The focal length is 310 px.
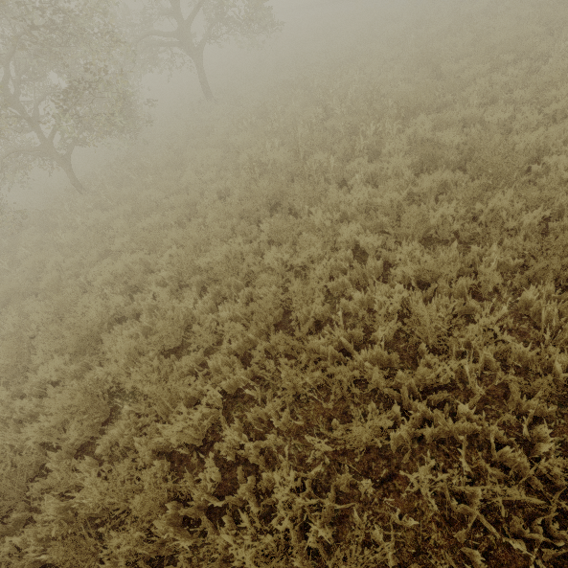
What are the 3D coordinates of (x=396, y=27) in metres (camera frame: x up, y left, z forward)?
(12.55, -5.48, 14.98)

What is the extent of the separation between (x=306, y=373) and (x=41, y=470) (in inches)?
163

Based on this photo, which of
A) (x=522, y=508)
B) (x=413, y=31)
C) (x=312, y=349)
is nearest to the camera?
(x=522, y=508)

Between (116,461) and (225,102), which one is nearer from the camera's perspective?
(116,461)

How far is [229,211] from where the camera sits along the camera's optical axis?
24.0 feet

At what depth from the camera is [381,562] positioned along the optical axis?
270cm

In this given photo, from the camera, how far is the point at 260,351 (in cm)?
470

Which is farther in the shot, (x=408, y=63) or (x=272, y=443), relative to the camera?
(x=408, y=63)

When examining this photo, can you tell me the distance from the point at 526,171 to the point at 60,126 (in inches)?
464

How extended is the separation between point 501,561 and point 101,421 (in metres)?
5.07

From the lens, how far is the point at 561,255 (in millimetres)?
3846

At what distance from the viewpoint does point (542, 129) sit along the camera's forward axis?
519 centimetres

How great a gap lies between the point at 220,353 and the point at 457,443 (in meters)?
3.21

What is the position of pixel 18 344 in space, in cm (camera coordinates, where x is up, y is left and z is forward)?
(-122, 536, 622)

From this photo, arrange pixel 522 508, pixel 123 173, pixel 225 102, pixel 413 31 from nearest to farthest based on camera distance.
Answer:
pixel 522 508
pixel 123 173
pixel 413 31
pixel 225 102

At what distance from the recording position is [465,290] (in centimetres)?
402

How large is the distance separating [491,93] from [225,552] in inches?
391

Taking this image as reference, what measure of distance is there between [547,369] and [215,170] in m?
8.83

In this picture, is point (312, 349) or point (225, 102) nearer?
point (312, 349)

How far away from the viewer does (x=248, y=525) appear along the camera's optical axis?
9.18ft

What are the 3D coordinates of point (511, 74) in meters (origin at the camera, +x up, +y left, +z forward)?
(5.39, -5.85, 7.85)

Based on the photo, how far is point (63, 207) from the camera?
10.9 meters

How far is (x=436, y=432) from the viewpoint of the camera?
3.13 meters
